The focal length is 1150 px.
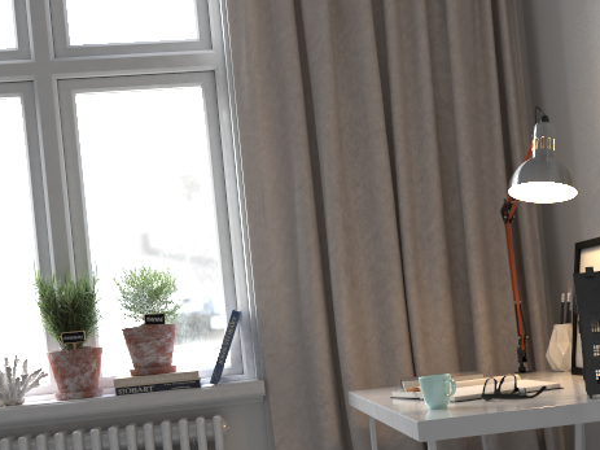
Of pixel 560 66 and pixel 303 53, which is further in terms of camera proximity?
pixel 303 53

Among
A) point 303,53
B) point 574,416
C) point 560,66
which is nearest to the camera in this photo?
point 574,416

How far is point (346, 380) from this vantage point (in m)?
3.20

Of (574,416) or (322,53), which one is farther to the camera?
(322,53)

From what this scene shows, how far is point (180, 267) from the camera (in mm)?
3494

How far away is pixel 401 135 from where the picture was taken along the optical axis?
332 cm

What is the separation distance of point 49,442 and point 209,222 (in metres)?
0.79

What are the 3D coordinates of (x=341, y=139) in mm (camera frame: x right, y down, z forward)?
(121, -244, 3337)

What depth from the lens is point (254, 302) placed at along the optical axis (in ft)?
11.1

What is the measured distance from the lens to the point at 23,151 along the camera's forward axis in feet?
11.5

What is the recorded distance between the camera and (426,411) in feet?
7.17

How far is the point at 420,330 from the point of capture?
10.7 ft

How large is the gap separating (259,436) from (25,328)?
0.75 m

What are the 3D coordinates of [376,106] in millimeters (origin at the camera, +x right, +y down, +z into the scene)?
(220, -336, 3314)

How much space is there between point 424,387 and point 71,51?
1768mm

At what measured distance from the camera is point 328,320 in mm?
3291

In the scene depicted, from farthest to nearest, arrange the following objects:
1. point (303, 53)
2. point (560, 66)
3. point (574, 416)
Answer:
point (303, 53) > point (560, 66) > point (574, 416)

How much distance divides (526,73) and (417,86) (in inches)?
14.9

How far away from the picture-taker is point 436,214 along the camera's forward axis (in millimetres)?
3307

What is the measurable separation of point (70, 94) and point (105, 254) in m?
0.48

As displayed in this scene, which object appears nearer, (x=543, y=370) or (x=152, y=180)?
(x=543, y=370)

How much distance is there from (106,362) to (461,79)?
52.3 inches

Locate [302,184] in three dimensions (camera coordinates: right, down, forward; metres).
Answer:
(0.01, -0.11, 3.28)
